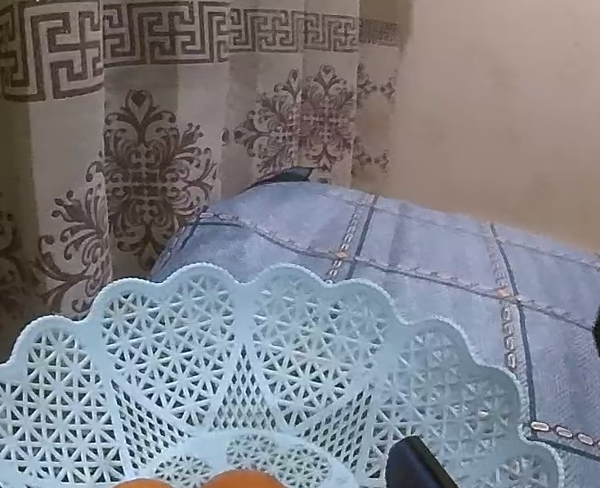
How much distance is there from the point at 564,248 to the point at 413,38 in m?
0.70

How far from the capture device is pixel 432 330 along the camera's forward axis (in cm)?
22.1

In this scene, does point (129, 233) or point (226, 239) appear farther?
point (129, 233)

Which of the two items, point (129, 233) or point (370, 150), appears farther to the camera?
point (370, 150)

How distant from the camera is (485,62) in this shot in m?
0.99

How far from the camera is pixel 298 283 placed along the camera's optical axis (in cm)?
24.2

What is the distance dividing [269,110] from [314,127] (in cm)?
12.9

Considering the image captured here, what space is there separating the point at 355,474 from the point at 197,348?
0.09 metres

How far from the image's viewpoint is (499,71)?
0.99m

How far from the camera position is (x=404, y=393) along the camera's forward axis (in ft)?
0.72

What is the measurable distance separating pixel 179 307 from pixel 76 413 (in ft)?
0.23

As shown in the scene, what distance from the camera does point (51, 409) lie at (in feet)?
0.58

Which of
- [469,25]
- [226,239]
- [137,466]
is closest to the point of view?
[137,466]

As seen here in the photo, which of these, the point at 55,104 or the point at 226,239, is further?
the point at 226,239

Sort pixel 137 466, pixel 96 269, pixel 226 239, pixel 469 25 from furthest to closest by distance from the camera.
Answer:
pixel 469 25, pixel 226 239, pixel 96 269, pixel 137 466

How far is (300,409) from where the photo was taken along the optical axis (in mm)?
228

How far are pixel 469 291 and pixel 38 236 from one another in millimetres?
284

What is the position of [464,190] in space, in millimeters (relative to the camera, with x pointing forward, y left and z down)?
(1107, -380, -127)

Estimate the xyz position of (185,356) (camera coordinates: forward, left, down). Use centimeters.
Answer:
(22.7, 5.3, 5.3)

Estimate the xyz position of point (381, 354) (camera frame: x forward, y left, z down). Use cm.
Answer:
(23.0, -3.9, 5.0)

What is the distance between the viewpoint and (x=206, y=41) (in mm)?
358

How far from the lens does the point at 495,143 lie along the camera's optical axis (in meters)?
1.05

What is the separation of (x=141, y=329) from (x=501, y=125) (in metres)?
1.01
